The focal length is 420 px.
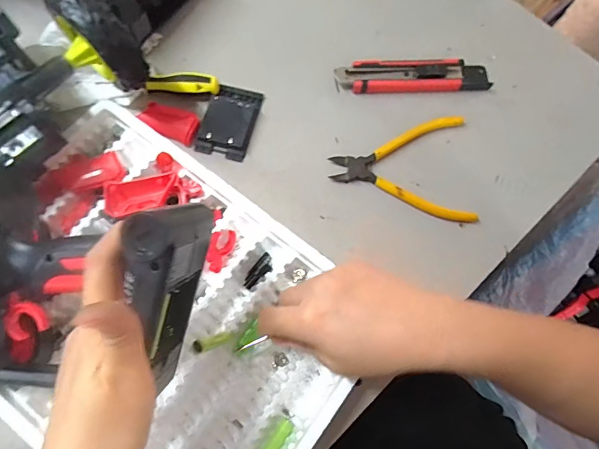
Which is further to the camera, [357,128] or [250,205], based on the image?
[357,128]

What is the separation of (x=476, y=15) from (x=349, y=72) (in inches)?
6.94

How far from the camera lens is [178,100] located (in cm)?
44.1

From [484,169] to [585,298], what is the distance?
44.0 cm

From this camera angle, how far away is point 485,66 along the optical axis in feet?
1.550

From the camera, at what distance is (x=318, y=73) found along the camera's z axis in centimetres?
46.8

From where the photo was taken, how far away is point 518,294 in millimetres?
534

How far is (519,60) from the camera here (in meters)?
0.472

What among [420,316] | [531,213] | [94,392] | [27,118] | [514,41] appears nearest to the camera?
[94,392]

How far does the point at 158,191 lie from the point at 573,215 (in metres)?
0.474

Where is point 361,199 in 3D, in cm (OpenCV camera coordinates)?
(6.2, -2.5, 41.5)

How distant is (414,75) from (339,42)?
0.098 m

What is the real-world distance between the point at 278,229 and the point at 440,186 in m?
0.180

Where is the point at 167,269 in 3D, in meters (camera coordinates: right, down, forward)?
(-0.075, 0.026, 0.236)

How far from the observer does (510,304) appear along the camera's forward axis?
538mm

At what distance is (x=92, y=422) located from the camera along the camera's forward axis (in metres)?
0.204

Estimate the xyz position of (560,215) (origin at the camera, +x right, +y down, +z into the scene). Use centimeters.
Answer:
(32.0, -1.1, 51.0)

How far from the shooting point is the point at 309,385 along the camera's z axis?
36.1cm

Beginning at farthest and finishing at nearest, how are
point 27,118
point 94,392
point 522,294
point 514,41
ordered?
point 522,294
point 514,41
point 27,118
point 94,392

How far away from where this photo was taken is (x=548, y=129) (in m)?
0.457

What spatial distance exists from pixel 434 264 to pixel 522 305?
208 mm

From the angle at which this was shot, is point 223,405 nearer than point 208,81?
Yes

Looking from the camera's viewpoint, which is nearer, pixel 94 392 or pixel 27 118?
pixel 94 392
